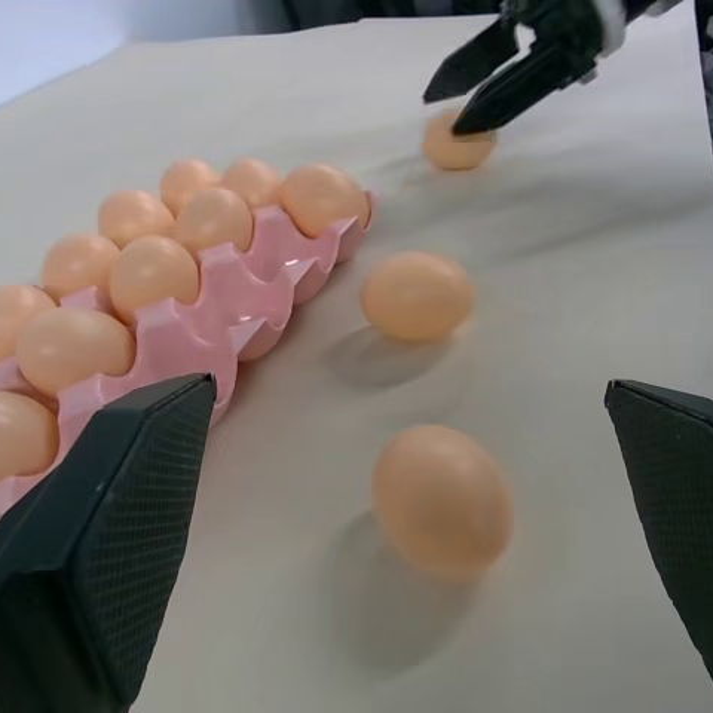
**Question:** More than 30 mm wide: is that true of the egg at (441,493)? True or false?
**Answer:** True.

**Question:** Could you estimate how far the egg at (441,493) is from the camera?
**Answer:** Approximately 15.6 cm.

